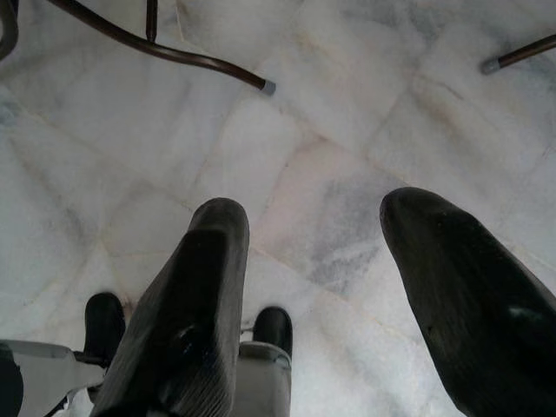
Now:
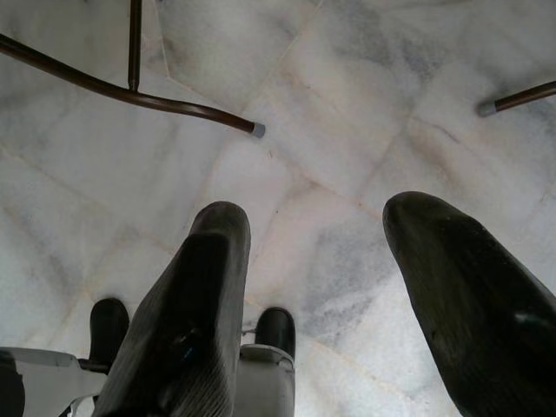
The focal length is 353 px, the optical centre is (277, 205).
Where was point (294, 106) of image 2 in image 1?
[304, 65]
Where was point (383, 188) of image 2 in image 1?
[389, 144]
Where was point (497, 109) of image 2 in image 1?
[500, 65]
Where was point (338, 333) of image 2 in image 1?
[346, 281]
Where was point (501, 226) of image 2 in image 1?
[505, 179]
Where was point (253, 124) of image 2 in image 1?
[264, 81]
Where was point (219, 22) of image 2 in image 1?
out of view
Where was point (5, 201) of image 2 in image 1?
[24, 157]
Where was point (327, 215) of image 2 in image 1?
[336, 168]
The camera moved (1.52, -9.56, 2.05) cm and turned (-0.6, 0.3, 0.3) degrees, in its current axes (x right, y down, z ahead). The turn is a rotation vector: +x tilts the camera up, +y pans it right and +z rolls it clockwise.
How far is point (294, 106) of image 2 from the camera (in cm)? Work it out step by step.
In image 1: (304, 65)
Lens distortion: small
Corrected for the turn = (304, 65) rotated by (0.6, -0.3, -0.3) degrees = (302, 61)
Shift in y = 61 - 106 = -45 px
Pixels from centre = 61 - 205 = -144 px
Depth = (focal length × move down - pixels from centre × move ahead) / shift = (353 × (-9.56) - (-144) × 2.05) / (-45) = (-3374.68 - (-295.2)) / (-45) = -3079.48 / (-45) = 68.4 cm
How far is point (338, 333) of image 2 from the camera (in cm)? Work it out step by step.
In image 1: (346, 281)
Lens distortion: small
Corrected for the turn = (346, 281) rotated by (0.6, -0.3, -0.3) degrees = (344, 277)
Shift in y = 277 - 333 = -56 px
Pixels from centre = 277 - 205 = 72 px
Depth = (focal length × move down - pixels from centre × move ahead) / shift = (353 × (-9.56) - 72 × 2.05) / (-56) = (-3374.68 - 147.6) / (-56) = -3522.28 / (-56) = 62.9 cm
